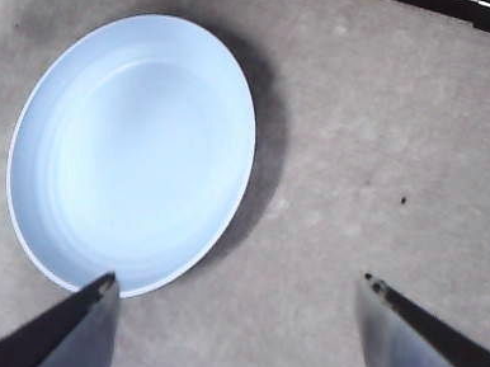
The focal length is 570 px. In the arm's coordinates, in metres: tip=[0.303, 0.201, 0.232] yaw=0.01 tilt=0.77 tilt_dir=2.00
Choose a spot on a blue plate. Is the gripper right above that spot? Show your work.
Blue plate: pixel (131, 154)
Going straight down, the gripper lands at: (384, 336)
Error right in the image ≈ -0.174 m
Error up in the image ≈ 0.129 m
Image right, in the arm's axes = (cos(yaw), sin(yaw)) = (cos(0.01), sin(0.01)) = (1.000, 0.010)
Image up, in the arm's axes = (-sin(yaw), cos(yaw)) = (-0.010, 1.000)
Move = error right × image right + error up × image up = -0.174 × (1.000, 0.010) + 0.129 × (-0.010, 1.000) = (-0.175, 0.127) m
New position = tip + move = (0.303, 0.201) + (-0.175, 0.127) = (0.128, 0.328) m
Distance to move = √((-0.175)² + 0.127²) = 0.216 m
Lined up (within 0.02 m)? 0.216 ≥ 0.02, so no
